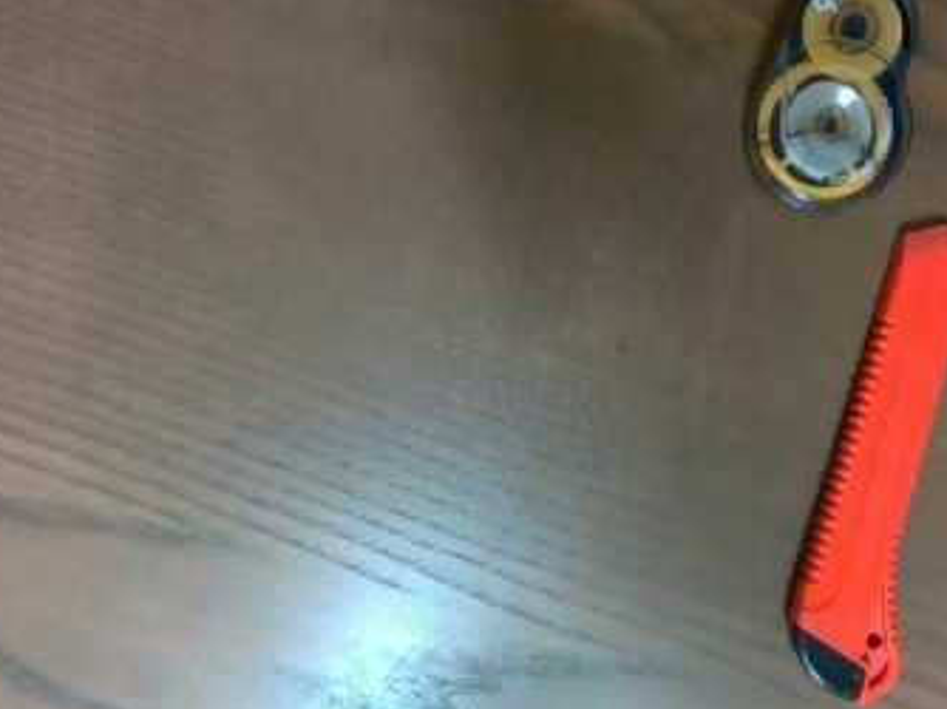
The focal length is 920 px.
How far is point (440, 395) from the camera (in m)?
0.281
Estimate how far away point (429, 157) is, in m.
0.270
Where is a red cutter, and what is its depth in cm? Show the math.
Position in the image: (840, 611)
Edge pixels: (834, 694), (920, 231)
Size in pixels = √((920 − 834)² + (694 − 231)²) = 471 px
Actual size ≈ 14.4 cm
Depth = focal length × actual size ÷ size in pixels = 920 × 14.4 ÷ 471 = 28.1 cm
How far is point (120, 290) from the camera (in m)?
0.271
